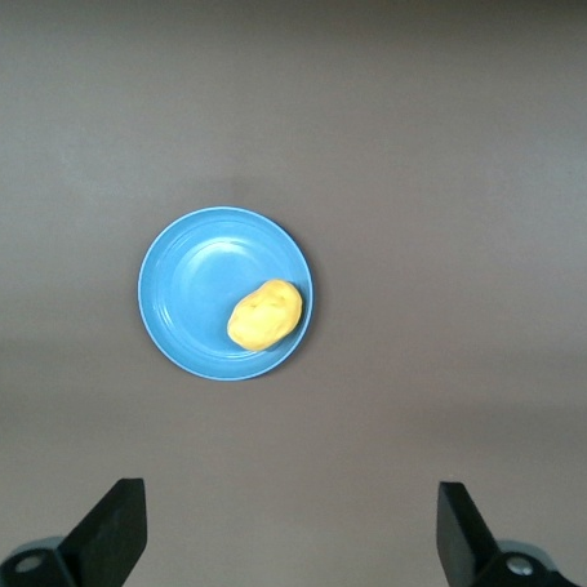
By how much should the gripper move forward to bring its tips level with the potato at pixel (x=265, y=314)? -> 38.2 cm
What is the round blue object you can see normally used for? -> It is normally used for serving or holding food.
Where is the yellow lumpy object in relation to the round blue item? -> The yellow lumpy object is on the blue plate.
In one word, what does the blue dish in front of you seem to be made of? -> Plastic
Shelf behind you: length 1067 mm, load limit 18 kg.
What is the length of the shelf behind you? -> 1067 mm
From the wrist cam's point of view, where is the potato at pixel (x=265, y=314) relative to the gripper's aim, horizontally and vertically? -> 5.5 cm left; 1.3 cm up
